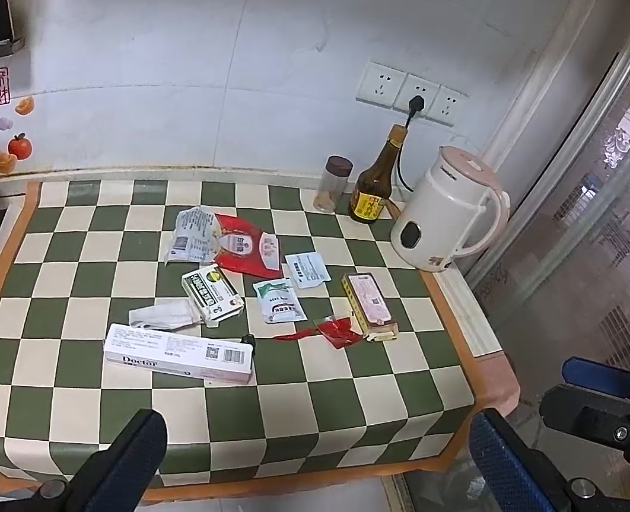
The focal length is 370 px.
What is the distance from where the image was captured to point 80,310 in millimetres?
475

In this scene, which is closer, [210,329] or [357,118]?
[210,329]

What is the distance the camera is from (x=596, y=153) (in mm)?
544

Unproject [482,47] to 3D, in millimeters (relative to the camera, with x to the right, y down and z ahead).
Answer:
(362, -475, 643)

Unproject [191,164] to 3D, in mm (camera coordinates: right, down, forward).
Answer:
(-262, -201, 733)

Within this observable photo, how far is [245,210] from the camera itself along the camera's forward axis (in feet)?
2.436

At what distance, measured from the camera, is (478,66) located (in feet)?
2.242

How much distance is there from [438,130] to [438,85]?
127 millimetres

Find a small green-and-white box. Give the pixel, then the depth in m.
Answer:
[213, 295], 0.568 m

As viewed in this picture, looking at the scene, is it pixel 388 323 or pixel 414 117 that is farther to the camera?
pixel 414 117

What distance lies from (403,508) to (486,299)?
819mm

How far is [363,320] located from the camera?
0.614 metres

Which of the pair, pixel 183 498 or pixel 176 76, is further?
pixel 176 76

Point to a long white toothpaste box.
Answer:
(178, 353)

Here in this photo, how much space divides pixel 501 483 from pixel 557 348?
0.760 metres

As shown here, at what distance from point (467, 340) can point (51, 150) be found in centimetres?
94.0

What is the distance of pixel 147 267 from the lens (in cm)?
57.3

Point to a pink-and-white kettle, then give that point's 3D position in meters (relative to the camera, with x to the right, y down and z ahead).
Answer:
(451, 219), at (0.264, -0.077, 0.672)

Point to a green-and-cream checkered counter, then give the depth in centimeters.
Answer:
(314, 412), 47.7 centimeters

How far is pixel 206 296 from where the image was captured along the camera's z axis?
562 mm

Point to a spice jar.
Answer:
[332, 185]

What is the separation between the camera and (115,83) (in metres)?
0.549

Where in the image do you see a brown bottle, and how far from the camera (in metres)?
(374, 186), 0.766 metres
